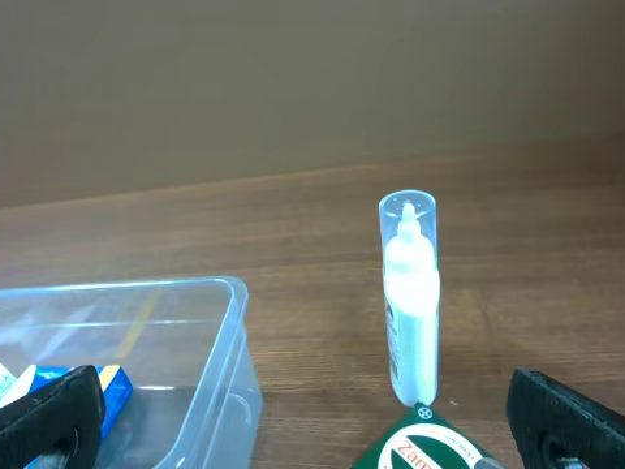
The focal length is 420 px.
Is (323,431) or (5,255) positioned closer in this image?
(323,431)

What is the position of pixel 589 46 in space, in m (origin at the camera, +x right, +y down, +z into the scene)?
(0.330, -0.224, 0.494)

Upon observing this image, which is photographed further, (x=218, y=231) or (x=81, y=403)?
(x=218, y=231)

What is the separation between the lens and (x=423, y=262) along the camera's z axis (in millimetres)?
214

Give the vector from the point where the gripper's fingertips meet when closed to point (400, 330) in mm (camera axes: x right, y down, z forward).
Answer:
(47, 18, 135)

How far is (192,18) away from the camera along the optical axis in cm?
51.7

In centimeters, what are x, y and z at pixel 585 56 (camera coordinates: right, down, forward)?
(32.9, -21.4, 50.1)

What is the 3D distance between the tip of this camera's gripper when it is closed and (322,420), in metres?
0.203

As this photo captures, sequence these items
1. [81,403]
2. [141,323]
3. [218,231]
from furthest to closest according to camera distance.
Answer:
1. [218,231]
2. [141,323]
3. [81,403]

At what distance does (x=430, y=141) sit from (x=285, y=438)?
0.438 meters

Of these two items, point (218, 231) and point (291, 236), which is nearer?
point (291, 236)

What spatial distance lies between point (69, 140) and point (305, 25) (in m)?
0.384

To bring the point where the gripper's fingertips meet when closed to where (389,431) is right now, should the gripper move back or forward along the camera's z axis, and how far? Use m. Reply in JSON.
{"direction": "forward", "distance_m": 0.138}

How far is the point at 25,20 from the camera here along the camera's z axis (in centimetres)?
53.4

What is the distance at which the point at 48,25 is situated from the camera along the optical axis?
0.535 m

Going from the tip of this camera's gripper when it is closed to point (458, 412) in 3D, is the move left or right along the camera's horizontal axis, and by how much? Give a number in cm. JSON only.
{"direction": "right", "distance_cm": 9.2}

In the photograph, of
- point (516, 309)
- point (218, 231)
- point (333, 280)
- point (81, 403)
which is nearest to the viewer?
point (81, 403)

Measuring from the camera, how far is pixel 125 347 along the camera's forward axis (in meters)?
0.317

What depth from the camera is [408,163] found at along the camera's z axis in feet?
1.899

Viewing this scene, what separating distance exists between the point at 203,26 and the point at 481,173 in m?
0.388

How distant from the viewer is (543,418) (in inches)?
3.23

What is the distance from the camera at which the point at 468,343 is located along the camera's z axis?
30.9 centimetres

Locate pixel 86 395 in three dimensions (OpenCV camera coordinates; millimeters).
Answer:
(-47, 33, 87)

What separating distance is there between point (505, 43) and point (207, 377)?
20.05 inches

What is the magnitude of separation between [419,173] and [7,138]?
60.5cm

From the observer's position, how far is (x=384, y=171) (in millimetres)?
568

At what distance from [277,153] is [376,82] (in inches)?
6.57
